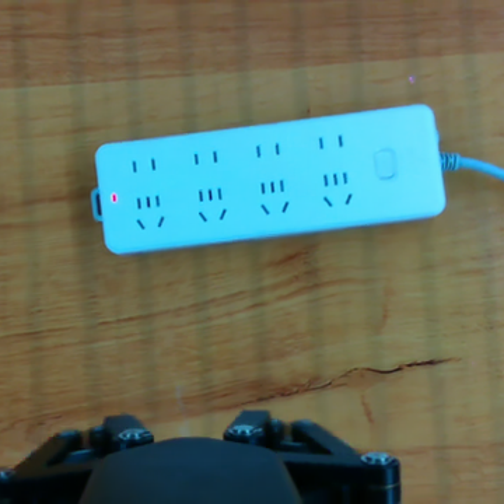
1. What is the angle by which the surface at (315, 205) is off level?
0°
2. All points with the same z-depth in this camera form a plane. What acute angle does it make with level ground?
5°
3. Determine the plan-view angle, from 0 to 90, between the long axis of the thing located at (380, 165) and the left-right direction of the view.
7°
